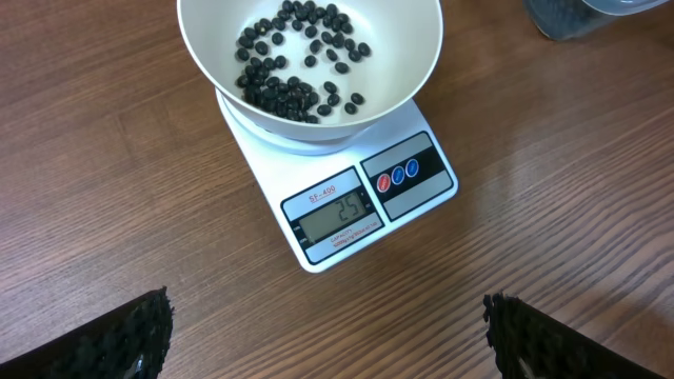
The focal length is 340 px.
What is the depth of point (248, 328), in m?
0.260
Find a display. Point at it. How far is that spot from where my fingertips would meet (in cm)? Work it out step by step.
Where the fingertips would meet: pixel (335, 311), depth ~ 9.5 cm
Display: pixel (338, 214), depth ~ 27.1 cm
Ahead = object depth - fingertip depth = 27.1 - 9.5 = 17.6 cm
Right of the fingertips ~ 0.1 cm
Down from the fingertips ~ -1.5 cm
Distance = sqrt(ahead**2 + right**2 + down**2) = sqrt(17.6**2 + 0.1**2 + (-1.5)**2) = 17.7 cm
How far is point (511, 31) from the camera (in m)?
0.366
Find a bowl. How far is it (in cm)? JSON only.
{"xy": [396, 24], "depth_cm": 26.8}
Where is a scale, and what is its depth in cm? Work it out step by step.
Pixel: (350, 185)
Opposite edges: (260, 185), (414, 104)
Size in pixels = sqrt((414 - 260)**2 + (185 - 104)**2) = 174 px
Physical size ~ 14.9 cm
Distance = focal length * physical size / size in pixels = 340 * 14.9 / 174 = 29.1 cm
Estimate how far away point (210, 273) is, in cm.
26.5
